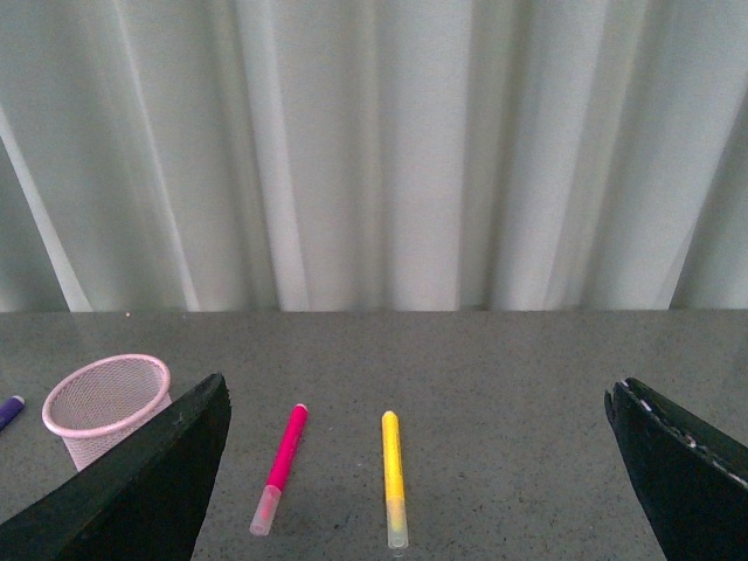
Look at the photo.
In the wrist view, the vertical jog that puts the tool tip in line with the cup seen at (x=103, y=404) is 8.1 inches down.
To bring the jaws onto the pink pen seen at (x=282, y=466) vertically in the wrist view, the gripper should travel 10.7 inches down.
The fingertips would draw level with the pink pen seen at (x=282, y=466) after a forward move of 7.7 inches.
The camera sees the cup seen at (x=103, y=404) at a depth of 15.0 inches.
In this image, the cup seen at (x=103, y=404) sits on the gripper's left.
